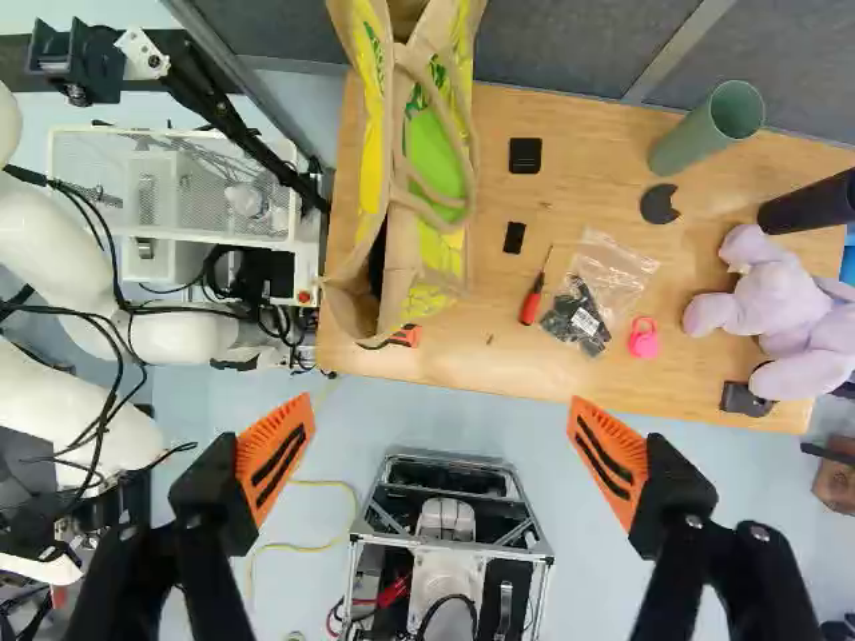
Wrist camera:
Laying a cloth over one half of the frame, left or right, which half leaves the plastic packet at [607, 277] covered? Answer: right
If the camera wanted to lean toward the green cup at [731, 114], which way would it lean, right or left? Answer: right
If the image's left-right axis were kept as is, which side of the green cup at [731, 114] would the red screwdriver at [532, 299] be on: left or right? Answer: left
